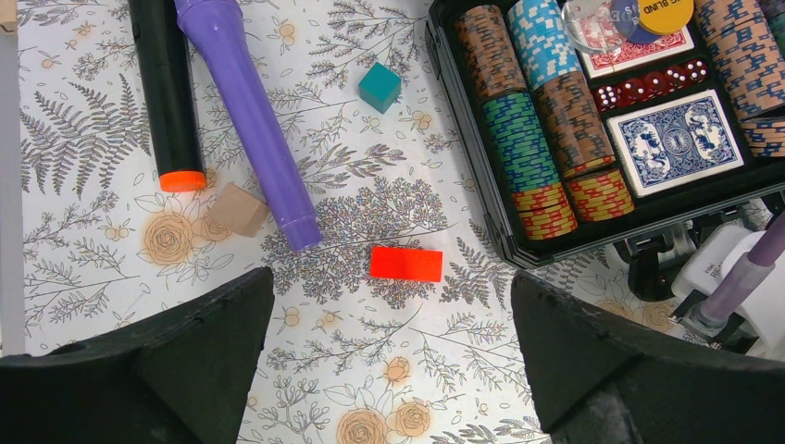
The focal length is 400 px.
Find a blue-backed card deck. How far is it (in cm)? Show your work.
Position in the image: (680, 141)
Opposite edges: (623, 158), (729, 126)
Span in the image = √((729 - 623)² + (158 - 126)²) = 111 px
True span ≈ 9.0 cm
Depth = focal length · true span / span in the image = 400 · 9.0 / 111 = 32.4 cm
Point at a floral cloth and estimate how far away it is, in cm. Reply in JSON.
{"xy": [111, 203], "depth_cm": 32.6}
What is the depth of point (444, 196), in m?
0.330
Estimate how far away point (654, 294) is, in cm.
30.3
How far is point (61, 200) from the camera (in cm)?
32.6
